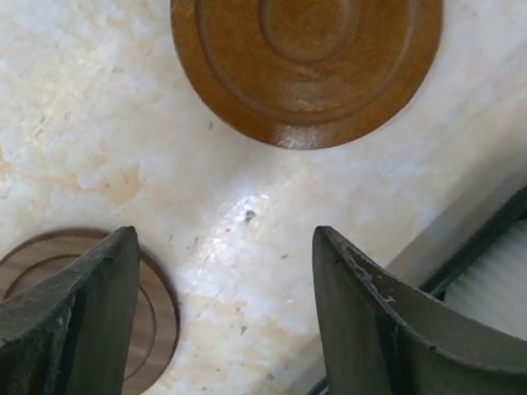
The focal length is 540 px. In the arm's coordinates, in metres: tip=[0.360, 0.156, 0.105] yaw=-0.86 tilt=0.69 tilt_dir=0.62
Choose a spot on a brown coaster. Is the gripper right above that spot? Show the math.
Brown coaster: at (306, 0)
Going straight down, the gripper lands at: (214, 174)
Error right in the picture ~ 0.036 m
Error up in the picture ~ 0.073 m
Picture right, in the arm's axes = (cos(yaw), sin(yaw)) = (cos(-0.86), sin(-0.86)) = (0.652, -0.758)
Picture up, in the arm's axes = (-sin(yaw), cos(yaw)) = (0.758, 0.652)
Move = error right * picture right + error up * picture up = 0.036 * (0.652, -0.758) + 0.073 * (0.758, 0.652) = (0.079, 0.020) m
New position = tip + move = (0.360, 0.156) + (0.079, 0.020) = (0.439, 0.176) m
Length of the move = sqrt(0.079**2 + 0.020**2) = 0.081 m
Lined up (within 0.02 m)? 0.081 >= 0.02, so no
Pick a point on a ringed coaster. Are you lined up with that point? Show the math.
Ringed coaster: at (45, 256)
Going straight down, the gripper lands at: (214, 174)
Error right in the picture ~ -0.075 m
Error up in the picture ~ -0.035 m
Picture right, in the arm's axes = (cos(yaw), sin(yaw)) = (cos(-0.86), sin(-0.86)) = (0.652, -0.758)
Picture up, in the arm's axes = (-sin(yaw), cos(yaw)) = (0.758, 0.652)
Move = error right * picture right + error up * picture up = -0.075 * (0.652, -0.758) + (-0.035) * (0.758, 0.652) = (-0.075, 0.034) m
New position = tip + move = (0.360, 0.156) + (-0.075, 0.034) = (0.285, 0.190) m
Length of the move = sqrt((-0.075)**2 + 0.034**2) = 0.082 m
Lined up (within 0.02 m)? 0.082 >= 0.02, so no
